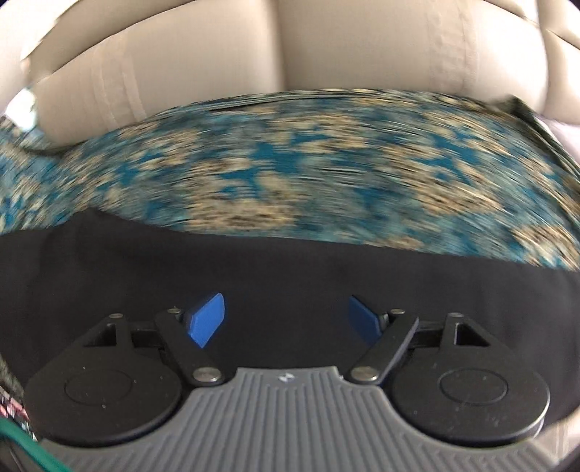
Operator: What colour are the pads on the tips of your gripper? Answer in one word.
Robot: Blue
Operator: Please report the distance between the lens and the spot located at <290, 268>. A rough figure will do.
Robot: 21 cm
Operator: Using depth, how far is the surface at <125, 307> from the surface at <205, 210>? A rough figure will do.
Robot: 12 cm
Operator: How far back from the lens is the surface at <181, 181>? A rough figure will do.
Robot: 30 cm
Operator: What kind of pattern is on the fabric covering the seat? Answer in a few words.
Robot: Mottled, ornate multicoloured pattern
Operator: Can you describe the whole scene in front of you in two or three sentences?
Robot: A padded seat with pale beige cushions along its back is covered by a blue and gold fabric. A long piece of dark cloth is spread out across the front of it. My gripper is in the foreground, with its two fingers open above the dark cloth.
Operator: Between the throw located at <290, 174> and the spot located at <290, 268>, how far is it? A rough figure will do.
Robot: 12 cm
